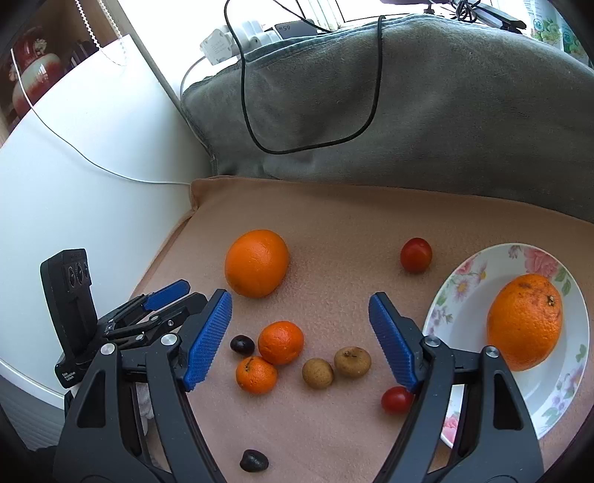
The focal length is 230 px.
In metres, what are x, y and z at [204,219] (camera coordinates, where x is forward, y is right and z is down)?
(0.379, -0.166, -0.027)

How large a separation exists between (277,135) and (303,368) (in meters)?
0.256

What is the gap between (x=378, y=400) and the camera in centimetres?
13.8

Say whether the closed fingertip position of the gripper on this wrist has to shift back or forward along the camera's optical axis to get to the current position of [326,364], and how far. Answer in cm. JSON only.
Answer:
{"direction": "forward", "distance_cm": 3.3}

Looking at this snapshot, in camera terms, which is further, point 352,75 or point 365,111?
point 365,111

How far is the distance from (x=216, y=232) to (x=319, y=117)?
0.757 feet

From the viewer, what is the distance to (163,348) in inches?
2.52

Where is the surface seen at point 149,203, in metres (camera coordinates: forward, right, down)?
(0.341, -0.264, -0.055)

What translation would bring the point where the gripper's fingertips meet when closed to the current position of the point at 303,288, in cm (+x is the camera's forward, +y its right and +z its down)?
(10.2, 0.4, 1.9)

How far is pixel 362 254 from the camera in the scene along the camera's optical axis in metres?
0.228

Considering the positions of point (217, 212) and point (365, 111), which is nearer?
point (365, 111)

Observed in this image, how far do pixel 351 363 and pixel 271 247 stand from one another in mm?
134

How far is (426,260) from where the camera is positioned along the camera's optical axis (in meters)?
0.176

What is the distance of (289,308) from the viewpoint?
224 mm

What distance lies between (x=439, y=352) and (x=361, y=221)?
0.656ft

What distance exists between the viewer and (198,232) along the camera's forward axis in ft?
1.197

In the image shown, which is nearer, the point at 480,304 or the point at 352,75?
the point at 480,304

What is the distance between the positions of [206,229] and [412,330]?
349 mm

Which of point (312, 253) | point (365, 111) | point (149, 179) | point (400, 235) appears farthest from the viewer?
point (149, 179)

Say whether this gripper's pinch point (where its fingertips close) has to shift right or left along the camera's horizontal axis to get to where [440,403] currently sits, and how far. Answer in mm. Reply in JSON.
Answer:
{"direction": "right", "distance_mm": 38}

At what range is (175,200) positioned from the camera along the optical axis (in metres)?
0.382

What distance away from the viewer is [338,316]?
0.199 m

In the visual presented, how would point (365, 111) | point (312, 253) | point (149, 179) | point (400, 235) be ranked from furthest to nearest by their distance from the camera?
point (149, 179) > point (312, 253) > point (400, 235) > point (365, 111)

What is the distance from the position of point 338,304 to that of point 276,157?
0.223 meters

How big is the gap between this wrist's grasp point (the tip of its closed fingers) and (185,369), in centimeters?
8.0

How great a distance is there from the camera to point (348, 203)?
0.896 ft

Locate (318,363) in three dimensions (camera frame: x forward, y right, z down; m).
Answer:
(0.162, 0.016, 0.103)
